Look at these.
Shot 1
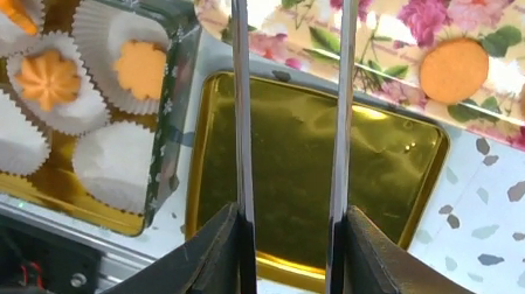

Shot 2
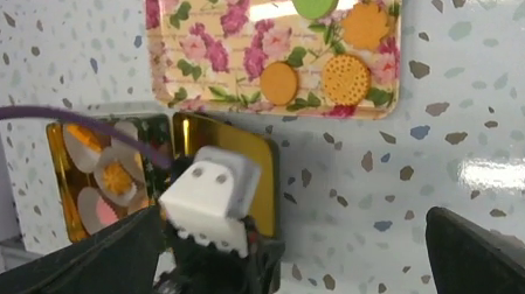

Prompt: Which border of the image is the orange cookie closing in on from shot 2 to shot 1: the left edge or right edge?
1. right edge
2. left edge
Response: 1

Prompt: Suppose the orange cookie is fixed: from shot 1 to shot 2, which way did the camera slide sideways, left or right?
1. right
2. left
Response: 1

